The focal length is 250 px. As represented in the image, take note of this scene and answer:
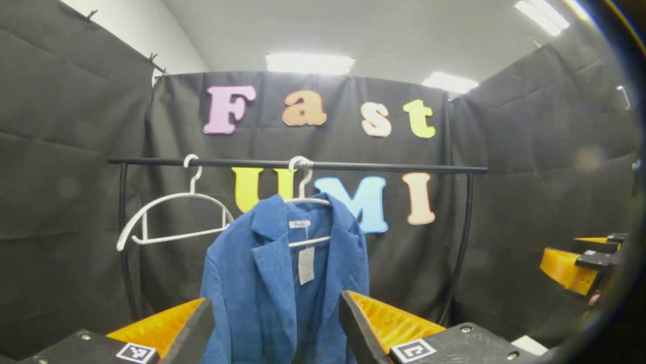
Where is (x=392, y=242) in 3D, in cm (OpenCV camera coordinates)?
(36.5, 34.4, 119.1)

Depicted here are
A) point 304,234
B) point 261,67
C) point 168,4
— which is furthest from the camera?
point 261,67

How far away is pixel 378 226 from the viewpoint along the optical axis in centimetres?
120.9

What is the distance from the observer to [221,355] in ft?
1.053

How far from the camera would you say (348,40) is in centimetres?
250.6

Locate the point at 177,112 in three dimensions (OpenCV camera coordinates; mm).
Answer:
(-807, -449, 1154)

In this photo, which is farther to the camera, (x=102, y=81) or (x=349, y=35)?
(x=349, y=35)

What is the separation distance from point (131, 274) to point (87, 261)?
0.952 ft

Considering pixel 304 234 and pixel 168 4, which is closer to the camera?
pixel 304 234

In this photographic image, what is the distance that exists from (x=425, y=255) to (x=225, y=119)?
1377 millimetres

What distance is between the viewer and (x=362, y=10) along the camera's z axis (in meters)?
1.913

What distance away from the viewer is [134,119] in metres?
1.004

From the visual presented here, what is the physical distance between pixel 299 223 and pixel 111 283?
3.309ft

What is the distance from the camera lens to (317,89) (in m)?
1.351

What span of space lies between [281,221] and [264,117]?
100.2cm

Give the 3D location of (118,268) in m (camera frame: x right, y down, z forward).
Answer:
(-0.931, 0.489, 0.791)

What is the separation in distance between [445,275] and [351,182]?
0.854 m

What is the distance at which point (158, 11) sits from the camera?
4.445 ft

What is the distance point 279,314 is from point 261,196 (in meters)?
0.881

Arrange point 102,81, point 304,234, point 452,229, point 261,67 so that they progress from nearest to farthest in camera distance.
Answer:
1. point 304,234
2. point 102,81
3. point 452,229
4. point 261,67

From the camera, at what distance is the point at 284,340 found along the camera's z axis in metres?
0.409

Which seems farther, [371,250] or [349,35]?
[349,35]

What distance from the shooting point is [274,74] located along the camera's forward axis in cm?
131.8
